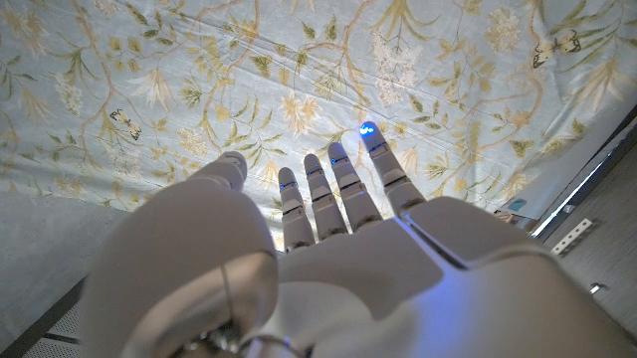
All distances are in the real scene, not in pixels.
Point (480,92) and point (569,94) are 19 cm apart.
The nearer to the camera, of point (480,92) and point (436,186), is point (480,92).
Judging by eye, point (521,171) is 60 cm from the camera.
Of the pair point (59,90) and point (569,94), the one farther out is point (59,90).
From the lens, point (427,85) is about 53 cm away.
Point (59,90) lies at a distance from point (436,186) of about 107 cm.
The estimated depth of point (301,153) from the camera is 63 cm.
